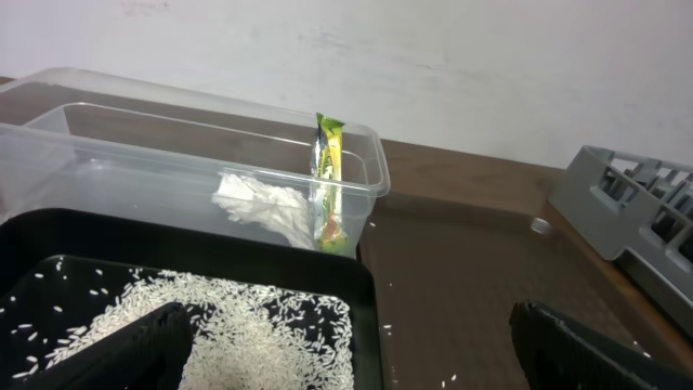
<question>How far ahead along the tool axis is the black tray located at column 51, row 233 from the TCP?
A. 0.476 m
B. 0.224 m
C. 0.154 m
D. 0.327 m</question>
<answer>C.</answer>
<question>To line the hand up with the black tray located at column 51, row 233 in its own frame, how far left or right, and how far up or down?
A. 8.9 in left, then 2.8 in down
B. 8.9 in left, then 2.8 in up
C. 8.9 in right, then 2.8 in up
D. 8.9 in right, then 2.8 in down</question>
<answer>A.</answer>
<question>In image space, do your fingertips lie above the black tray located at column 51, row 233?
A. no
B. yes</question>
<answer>A.</answer>
